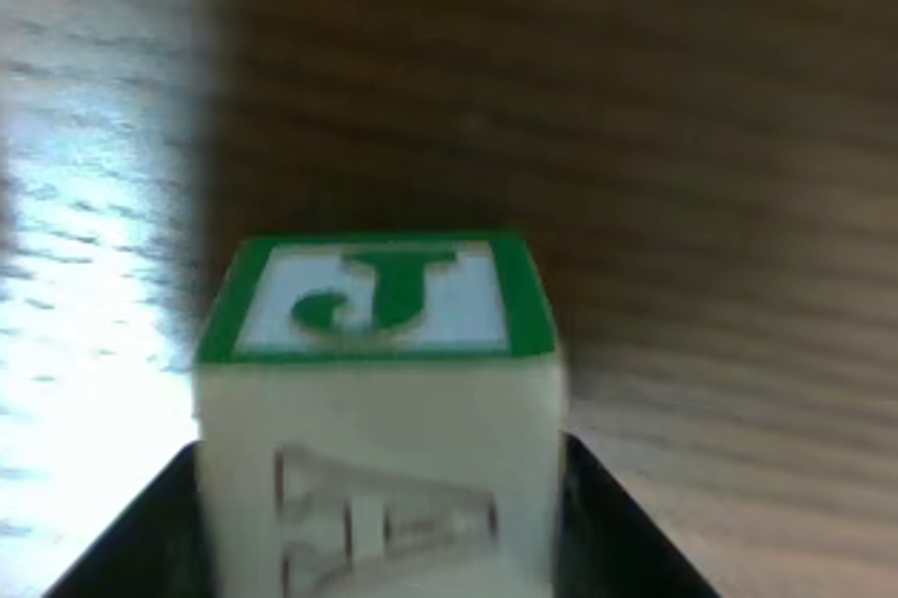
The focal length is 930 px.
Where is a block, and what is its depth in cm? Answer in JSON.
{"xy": [378, 356], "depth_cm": 7.6}
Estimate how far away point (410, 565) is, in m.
0.079
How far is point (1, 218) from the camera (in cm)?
10.1
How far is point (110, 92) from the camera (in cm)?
9.7
